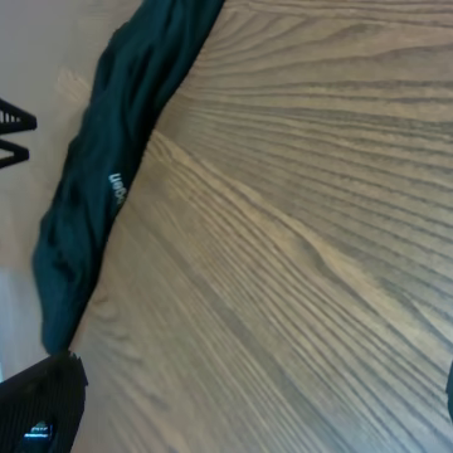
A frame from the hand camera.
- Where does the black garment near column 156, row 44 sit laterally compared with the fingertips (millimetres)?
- Best guess: 107 mm left.
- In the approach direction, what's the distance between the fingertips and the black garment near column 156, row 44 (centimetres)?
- About 35.1 cm, forward only.
